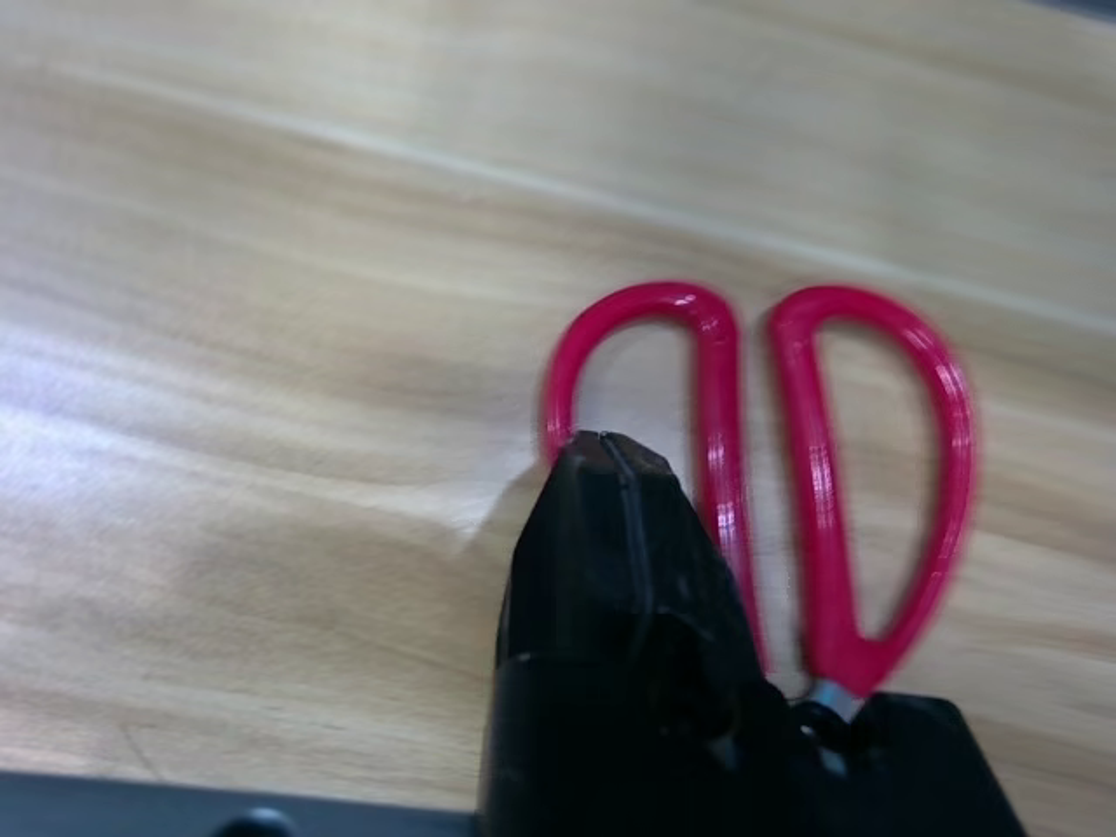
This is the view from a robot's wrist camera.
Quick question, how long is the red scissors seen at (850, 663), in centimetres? 7.5 centimetres
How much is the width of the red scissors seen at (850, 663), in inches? 1.5 inches
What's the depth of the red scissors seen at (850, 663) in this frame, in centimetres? 12.6 centimetres
